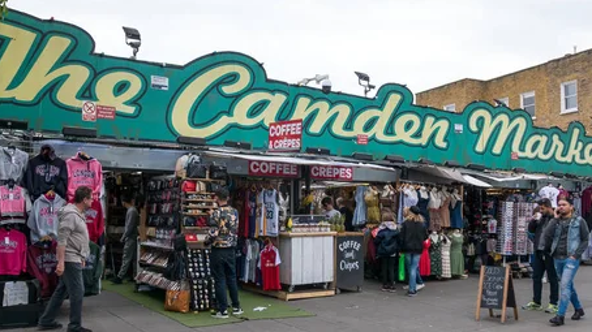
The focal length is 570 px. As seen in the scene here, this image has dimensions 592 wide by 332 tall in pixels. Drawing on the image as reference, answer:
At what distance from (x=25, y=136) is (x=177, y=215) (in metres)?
2.56

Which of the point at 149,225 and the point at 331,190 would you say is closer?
the point at 149,225

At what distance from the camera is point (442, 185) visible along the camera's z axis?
13.4 meters

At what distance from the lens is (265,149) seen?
11.8 meters

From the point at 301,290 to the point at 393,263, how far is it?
226 cm

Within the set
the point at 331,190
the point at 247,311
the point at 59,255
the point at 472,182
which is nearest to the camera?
the point at 59,255

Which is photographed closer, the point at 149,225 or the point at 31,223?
the point at 31,223

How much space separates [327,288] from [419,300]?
1656mm

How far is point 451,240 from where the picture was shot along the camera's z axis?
1313 centimetres

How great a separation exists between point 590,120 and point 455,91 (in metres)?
7.70

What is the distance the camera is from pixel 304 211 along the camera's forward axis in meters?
11.4

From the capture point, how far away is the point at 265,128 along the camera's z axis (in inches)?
473

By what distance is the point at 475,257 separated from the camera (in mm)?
14371

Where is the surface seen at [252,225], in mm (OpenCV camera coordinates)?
(-776, 1064, 10074)

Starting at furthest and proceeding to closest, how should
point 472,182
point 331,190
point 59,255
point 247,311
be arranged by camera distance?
point 331,190 → point 472,182 → point 247,311 → point 59,255

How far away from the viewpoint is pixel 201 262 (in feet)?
28.4

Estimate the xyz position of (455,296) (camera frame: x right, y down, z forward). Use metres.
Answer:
(2.99, 2.45, 10.72)

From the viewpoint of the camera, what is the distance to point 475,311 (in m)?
9.17

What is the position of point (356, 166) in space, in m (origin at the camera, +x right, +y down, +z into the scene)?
(1.13, 0.00, 10.69)

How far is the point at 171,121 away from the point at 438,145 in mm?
7695

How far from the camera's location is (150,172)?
404 inches

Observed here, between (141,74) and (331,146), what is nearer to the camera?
(141,74)

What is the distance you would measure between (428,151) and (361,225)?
3.37 m
